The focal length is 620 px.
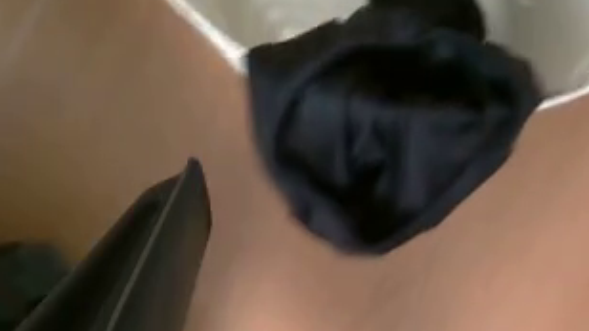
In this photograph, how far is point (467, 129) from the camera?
0.372 metres

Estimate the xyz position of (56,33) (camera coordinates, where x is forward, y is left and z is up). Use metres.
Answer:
(0.761, 0.262, 0.146)

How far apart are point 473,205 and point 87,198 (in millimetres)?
434

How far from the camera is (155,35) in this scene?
2.465ft

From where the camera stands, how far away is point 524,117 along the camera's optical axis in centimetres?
35.9

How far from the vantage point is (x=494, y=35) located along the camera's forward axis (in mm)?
689

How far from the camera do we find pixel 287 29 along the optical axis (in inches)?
28.59

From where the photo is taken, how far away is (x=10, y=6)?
76.9 cm

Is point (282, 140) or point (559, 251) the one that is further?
point (559, 251)

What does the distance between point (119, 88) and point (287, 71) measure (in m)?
0.404

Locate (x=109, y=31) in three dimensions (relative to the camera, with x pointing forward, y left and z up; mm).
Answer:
(756, 203, 149)

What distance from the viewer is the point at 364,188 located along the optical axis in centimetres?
42.6

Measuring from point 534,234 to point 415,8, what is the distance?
28.7 centimetres

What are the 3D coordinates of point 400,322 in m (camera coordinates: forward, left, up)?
(0.681, -0.120, -0.177)

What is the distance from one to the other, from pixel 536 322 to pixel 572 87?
38.8cm

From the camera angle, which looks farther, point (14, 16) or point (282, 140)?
point (14, 16)

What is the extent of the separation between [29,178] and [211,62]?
239mm

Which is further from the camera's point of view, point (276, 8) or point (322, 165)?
point (276, 8)

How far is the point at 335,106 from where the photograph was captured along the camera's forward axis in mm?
388

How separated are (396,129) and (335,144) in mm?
42

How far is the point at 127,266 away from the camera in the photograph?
10.4cm
